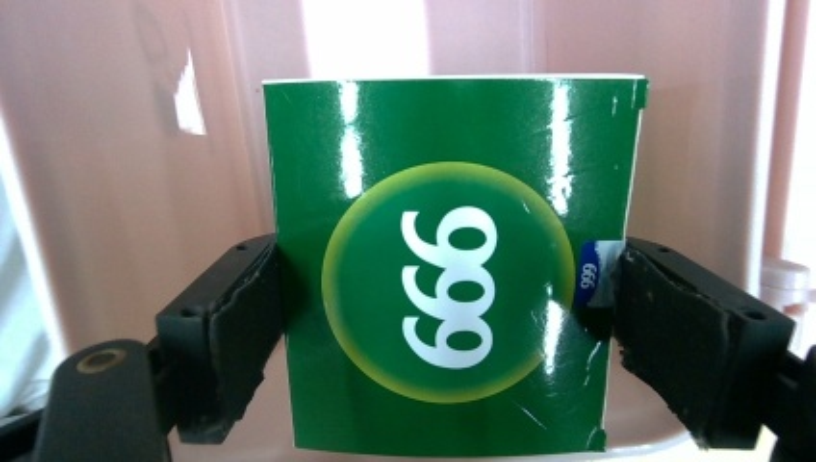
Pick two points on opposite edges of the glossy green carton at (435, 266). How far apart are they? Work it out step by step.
True size ≈ 6.7 cm
Edge pixels: (281, 270), (603, 263)
Apparent size = √((603 − 281)² + (270 − 263)²) = 322 px
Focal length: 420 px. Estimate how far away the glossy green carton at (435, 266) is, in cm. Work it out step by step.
Depth = focal length × true size / apparent size = 420 × 6.7 / 322 = 8.7 cm
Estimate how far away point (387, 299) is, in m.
0.087
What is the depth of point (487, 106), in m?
0.078
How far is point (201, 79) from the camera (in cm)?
19.9
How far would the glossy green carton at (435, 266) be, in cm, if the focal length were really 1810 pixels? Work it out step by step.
Depth = focal length × true size / apparent size = 1810 × 6.7 / 322 = 37.7 cm
